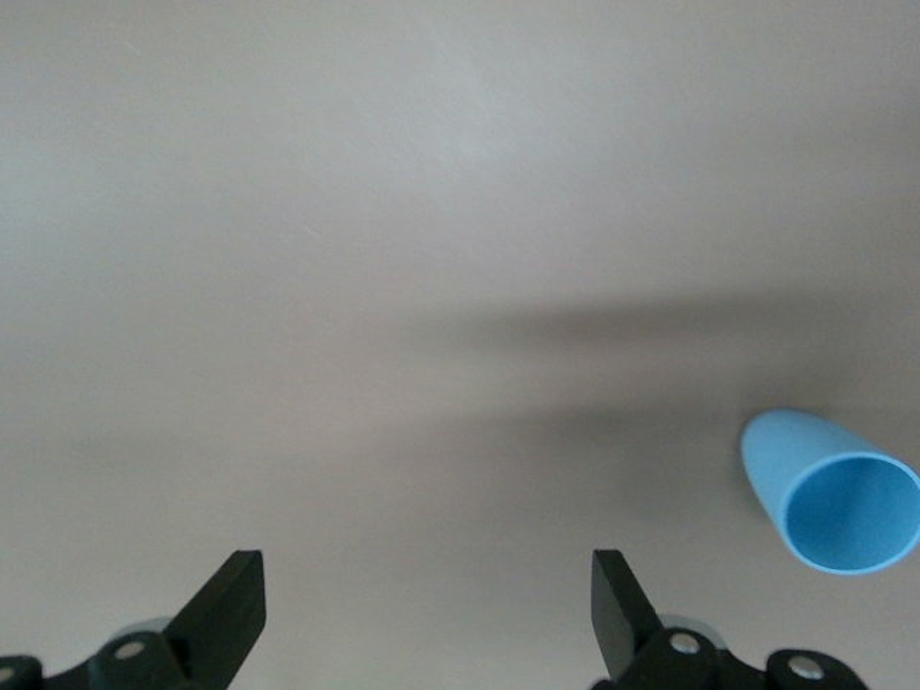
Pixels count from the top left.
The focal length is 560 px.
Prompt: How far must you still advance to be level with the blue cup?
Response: 20.1 cm.

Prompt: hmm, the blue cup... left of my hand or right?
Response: Right.

